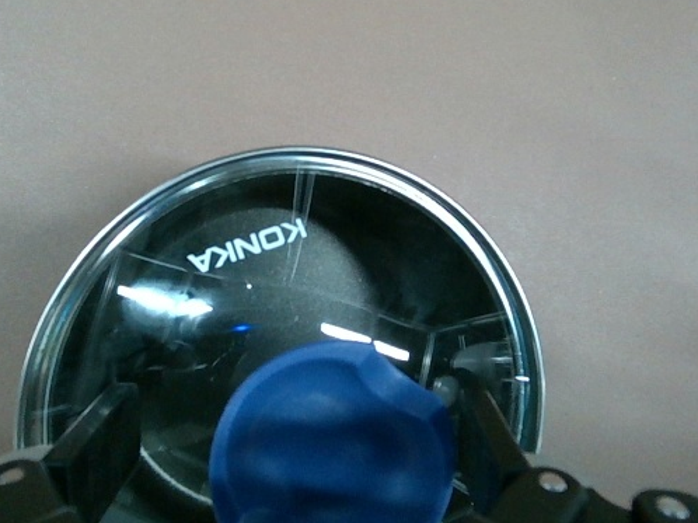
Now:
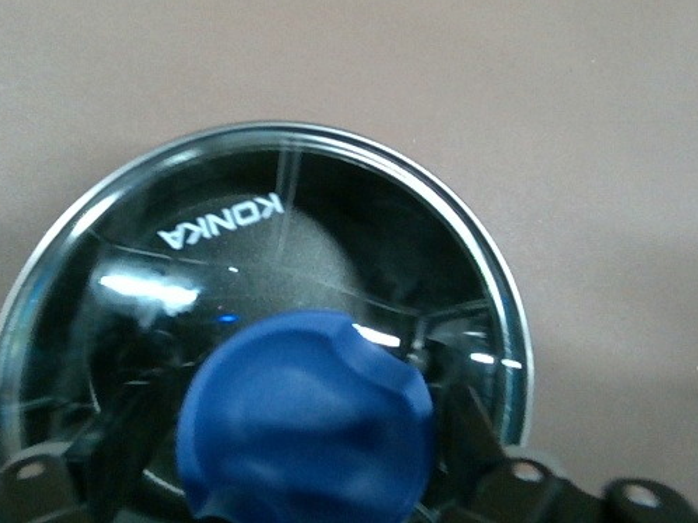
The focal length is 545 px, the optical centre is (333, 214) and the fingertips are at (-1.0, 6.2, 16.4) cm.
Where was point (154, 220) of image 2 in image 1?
[180, 233]
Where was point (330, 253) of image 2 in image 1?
[353, 270]
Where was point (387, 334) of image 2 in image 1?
[398, 348]
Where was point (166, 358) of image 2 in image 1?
[185, 365]
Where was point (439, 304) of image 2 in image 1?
[449, 320]
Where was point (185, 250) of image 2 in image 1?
[211, 271]
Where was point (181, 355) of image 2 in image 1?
[197, 361]
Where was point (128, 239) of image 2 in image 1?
[153, 250]
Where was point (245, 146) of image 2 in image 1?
[271, 170]
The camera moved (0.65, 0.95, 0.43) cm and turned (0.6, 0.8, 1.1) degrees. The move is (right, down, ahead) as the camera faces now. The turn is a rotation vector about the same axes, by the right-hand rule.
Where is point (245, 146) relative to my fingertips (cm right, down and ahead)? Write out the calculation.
In image 1: (271, 170)
Lens distortion: small
With the camera's turn undone = (271, 170) rotated by (-0.6, -0.8, -1.1) degrees = (263, 177)
Parallax in y = 177 − 146 = 31 px
Pixels from centre = 177 − 214 = -37 px
Depth = (focal length × move down − pixels from centre × move ahead) / parallax = (545 × 0.95 − (-37) × 0.43) / 31 = (517.75 − (-15.91)) / 31 = 533.66 / 31 = 17.2 cm
Right of the camera = (x − centre x) × depth / focal length = (245 − 333) × 17.2 / 545 = -2.8 cm
Down from the camera = (y − centre y) × depth / focal length = (146 − 214) × 17.2 / 545 = -2.1 cm
From the fingertips = (right, down, depth) − fingertips = (-2.8, -2.1, 17.2) − (-1.0, 6.2, 16.4) = (-1.8, -8.3, 0.8) cm
Between the fingers? no
